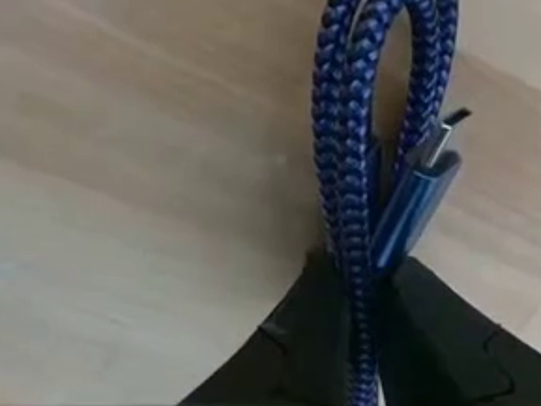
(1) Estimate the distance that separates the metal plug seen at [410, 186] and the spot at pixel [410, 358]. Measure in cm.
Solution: 2.7
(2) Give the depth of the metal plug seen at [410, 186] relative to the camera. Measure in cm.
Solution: 9.2
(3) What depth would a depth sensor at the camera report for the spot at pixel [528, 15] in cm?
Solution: 9.2
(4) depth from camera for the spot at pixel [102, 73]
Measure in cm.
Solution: 9.2
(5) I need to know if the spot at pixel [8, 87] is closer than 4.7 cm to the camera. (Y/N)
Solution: N
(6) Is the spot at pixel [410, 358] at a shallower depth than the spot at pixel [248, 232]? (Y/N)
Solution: Y
